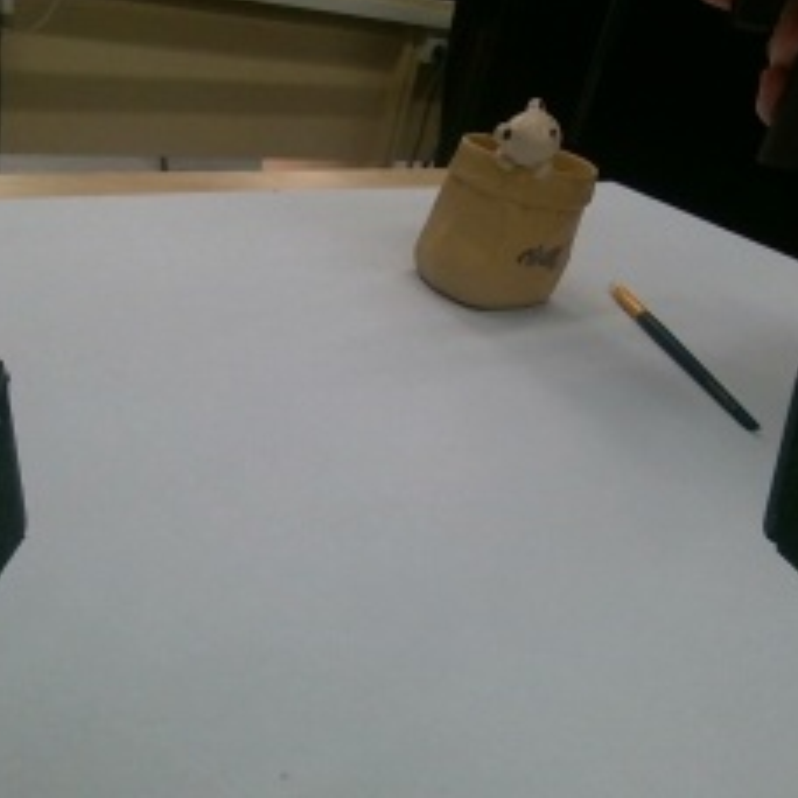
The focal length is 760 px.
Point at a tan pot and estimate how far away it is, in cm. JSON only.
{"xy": [491, 250], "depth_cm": 38.7}
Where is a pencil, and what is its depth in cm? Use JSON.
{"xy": [628, 299], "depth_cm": 44.6}
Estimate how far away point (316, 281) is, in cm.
39.8
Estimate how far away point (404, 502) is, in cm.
25.5
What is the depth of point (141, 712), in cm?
17.4
